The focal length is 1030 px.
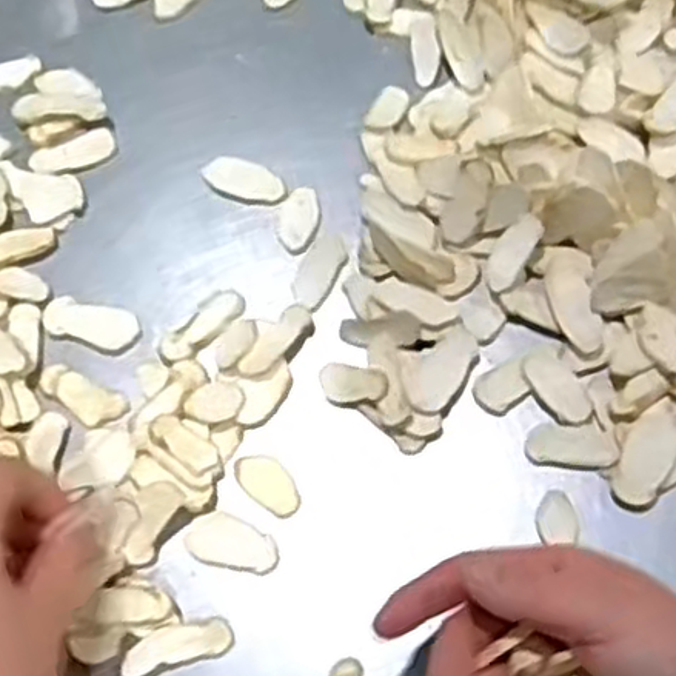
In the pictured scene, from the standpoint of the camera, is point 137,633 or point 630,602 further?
point 137,633

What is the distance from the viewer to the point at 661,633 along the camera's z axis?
1.124 feet

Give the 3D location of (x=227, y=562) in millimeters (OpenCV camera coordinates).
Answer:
(-46, 95, 439)

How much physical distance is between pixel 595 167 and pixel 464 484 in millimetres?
159

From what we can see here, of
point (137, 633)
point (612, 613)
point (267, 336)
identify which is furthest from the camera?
point (267, 336)

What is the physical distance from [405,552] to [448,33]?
25.8cm

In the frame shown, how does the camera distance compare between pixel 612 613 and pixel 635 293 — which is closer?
pixel 612 613

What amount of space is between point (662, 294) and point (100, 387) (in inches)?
10.12

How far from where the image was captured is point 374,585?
43.4cm

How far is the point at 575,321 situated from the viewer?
0.459 m

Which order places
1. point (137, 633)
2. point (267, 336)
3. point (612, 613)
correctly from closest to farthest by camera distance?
point (612, 613), point (137, 633), point (267, 336)

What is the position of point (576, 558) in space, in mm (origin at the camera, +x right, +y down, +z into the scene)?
(89, 82, 372)

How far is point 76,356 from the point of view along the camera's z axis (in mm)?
482

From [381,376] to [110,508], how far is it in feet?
0.419

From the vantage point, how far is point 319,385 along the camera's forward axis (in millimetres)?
468

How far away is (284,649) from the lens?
16.66 inches

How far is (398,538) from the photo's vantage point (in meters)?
0.441

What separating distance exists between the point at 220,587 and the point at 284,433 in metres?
0.072

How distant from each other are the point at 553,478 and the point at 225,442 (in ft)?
0.475

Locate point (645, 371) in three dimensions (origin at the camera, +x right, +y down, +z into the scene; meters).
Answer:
(0.137, 0.015, 0.445)

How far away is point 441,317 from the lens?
1.536 ft

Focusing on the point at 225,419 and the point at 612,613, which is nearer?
the point at 612,613

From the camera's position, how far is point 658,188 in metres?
0.458
